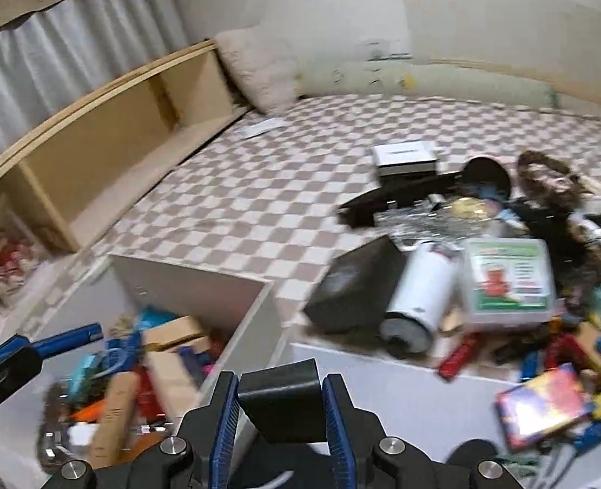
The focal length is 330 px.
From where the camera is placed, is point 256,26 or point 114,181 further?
point 256,26

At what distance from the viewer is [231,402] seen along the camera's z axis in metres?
0.094

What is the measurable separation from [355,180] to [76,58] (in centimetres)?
95.2

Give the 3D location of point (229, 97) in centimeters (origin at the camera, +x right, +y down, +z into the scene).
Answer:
(-22.9, -50.2, 103.1)

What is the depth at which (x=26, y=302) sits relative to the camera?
1.722ft

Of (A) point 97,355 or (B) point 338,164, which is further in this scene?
(B) point 338,164

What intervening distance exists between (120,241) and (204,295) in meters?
0.385

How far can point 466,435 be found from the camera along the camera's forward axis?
0.251m

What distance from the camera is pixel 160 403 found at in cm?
26.1

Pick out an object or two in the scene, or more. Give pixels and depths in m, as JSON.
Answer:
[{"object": "black block", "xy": [282, 402], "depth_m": 0.105}, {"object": "bed", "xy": [235, 195], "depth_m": 0.688}]

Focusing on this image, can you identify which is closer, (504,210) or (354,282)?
(354,282)

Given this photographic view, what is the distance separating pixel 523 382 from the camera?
0.275m

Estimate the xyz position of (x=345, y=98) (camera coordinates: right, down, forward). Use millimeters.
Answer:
(153, -493, 1045)

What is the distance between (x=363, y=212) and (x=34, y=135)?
2.121 feet

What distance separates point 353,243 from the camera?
1.701 feet

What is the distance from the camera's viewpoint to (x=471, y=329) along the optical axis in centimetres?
32.7

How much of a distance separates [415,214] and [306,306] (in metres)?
0.227

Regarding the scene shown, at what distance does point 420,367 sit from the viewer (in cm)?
32.4
